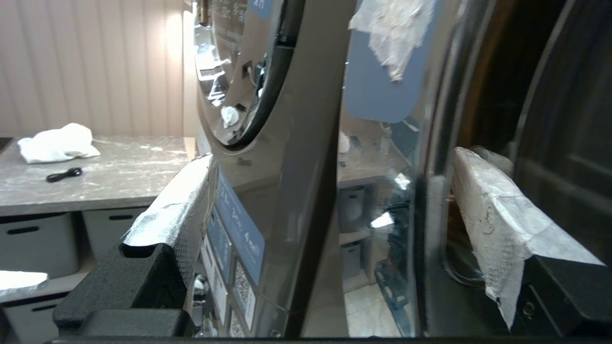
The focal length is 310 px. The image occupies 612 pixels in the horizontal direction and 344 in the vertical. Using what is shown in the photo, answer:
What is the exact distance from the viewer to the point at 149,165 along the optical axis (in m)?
1.21

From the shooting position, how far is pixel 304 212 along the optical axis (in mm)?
378

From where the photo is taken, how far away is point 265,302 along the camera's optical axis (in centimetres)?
47.0

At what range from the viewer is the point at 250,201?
0.46 m

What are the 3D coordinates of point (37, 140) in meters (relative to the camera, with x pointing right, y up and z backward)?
(-0.990, 0.113, -1.123)

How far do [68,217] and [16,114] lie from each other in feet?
1.74

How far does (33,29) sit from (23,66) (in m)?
0.14

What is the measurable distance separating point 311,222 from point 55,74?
1.36m

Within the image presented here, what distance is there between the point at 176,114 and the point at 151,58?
26.0cm

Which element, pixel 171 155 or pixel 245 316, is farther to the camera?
pixel 171 155

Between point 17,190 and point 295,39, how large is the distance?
1101 mm

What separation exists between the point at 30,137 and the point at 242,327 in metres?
1.31

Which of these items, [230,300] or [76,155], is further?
[76,155]

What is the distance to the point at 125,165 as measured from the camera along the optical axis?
3.889 ft

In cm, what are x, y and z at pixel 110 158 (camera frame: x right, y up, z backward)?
(-77.4, 5.2, -120.8)

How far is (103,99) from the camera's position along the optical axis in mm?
1306

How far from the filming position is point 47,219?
1012 millimetres

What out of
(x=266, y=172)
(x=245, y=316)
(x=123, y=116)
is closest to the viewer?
(x=266, y=172)

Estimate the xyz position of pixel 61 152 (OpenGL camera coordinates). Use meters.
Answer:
(-0.898, 0.069, -1.120)

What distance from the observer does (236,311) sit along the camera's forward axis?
0.59 meters

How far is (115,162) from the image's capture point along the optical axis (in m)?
1.19

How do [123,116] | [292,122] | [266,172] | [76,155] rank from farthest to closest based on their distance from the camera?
[123,116] → [76,155] → [266,172] → [292,122]

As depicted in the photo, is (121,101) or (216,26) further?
(121,101)
